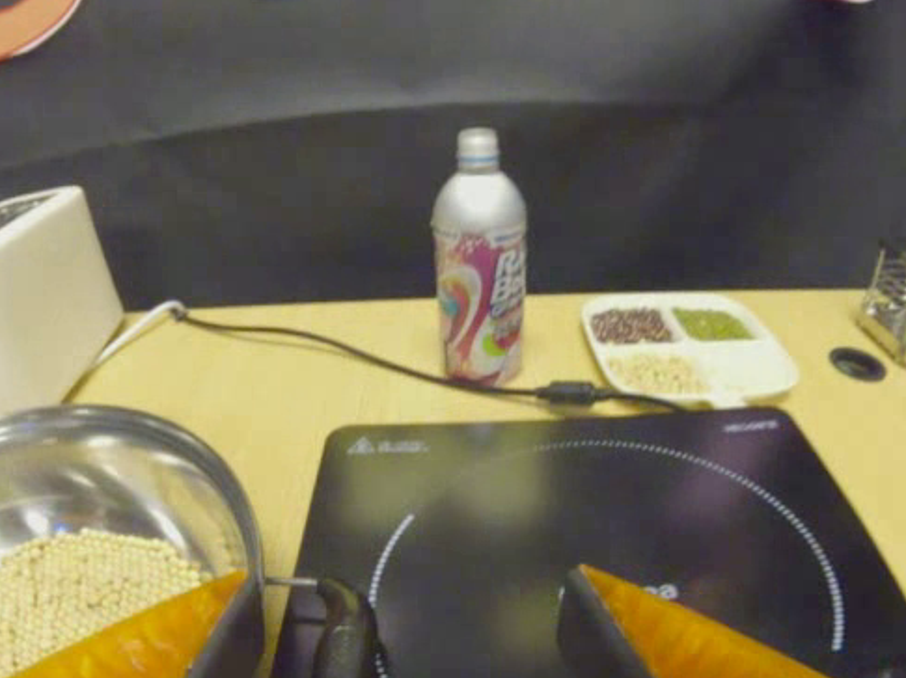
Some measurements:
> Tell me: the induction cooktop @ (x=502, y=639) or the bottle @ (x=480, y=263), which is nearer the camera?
induction cooktop
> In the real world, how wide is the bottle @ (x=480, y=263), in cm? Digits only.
6
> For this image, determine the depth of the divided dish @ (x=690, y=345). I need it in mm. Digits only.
449
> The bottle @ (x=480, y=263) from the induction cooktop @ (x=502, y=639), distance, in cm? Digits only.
27
